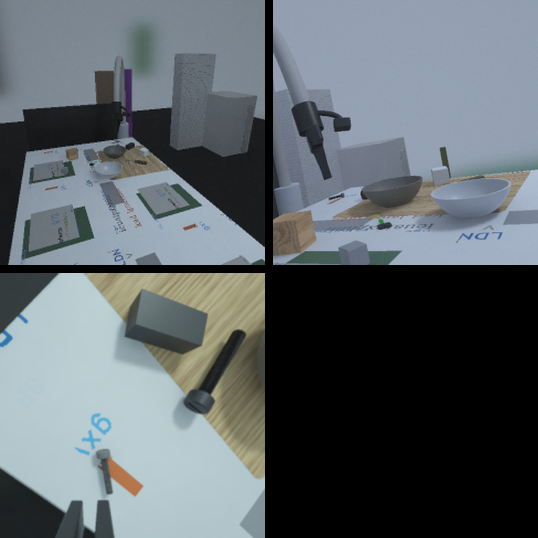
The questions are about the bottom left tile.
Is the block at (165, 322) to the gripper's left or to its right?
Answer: right
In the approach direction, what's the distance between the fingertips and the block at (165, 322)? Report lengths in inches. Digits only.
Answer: 2.2
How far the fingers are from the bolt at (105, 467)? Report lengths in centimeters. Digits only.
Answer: 4.9
